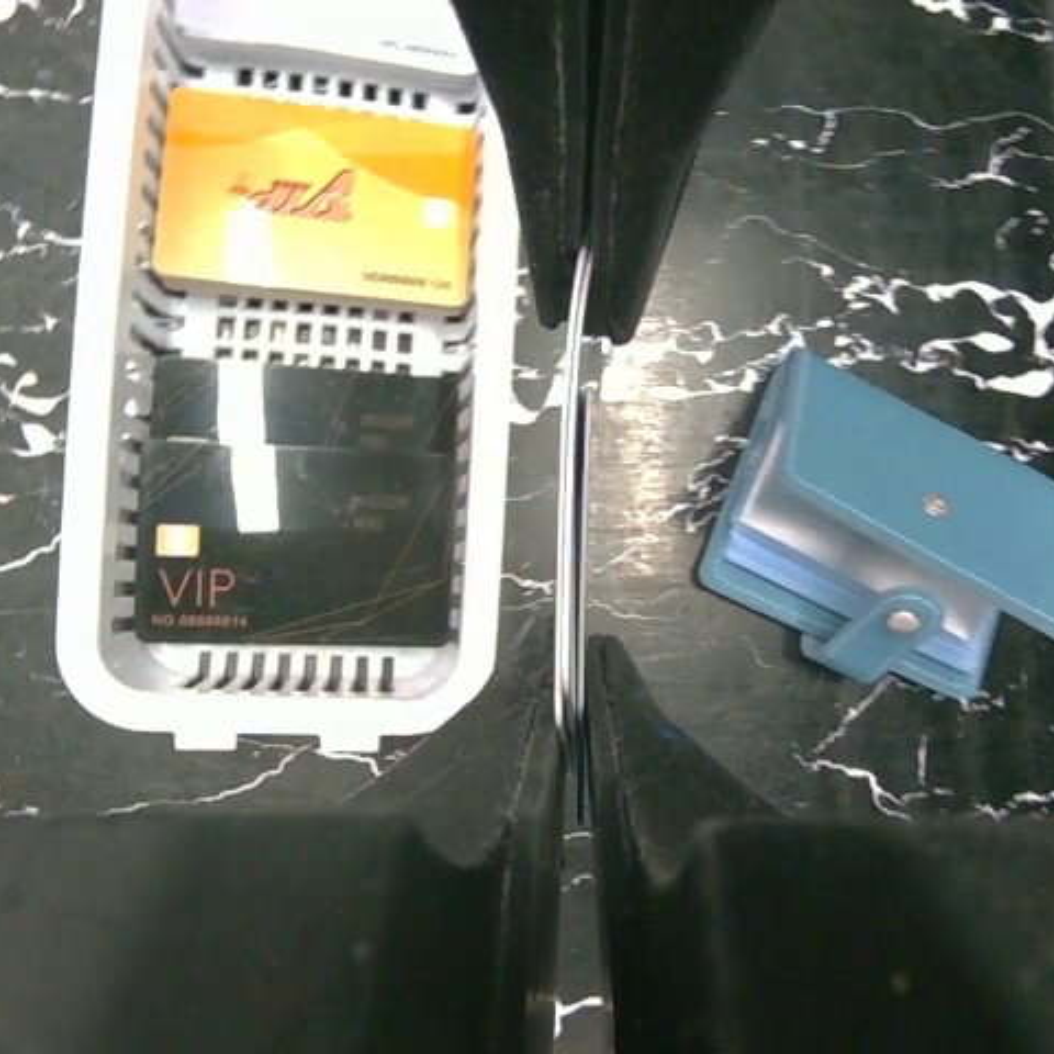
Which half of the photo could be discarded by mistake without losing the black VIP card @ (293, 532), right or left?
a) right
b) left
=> a) right
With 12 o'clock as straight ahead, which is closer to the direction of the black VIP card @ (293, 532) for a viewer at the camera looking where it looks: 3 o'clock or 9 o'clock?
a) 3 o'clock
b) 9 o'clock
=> b) 9 o'clock
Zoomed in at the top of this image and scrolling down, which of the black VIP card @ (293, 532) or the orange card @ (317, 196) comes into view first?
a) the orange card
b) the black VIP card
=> a) the orange card
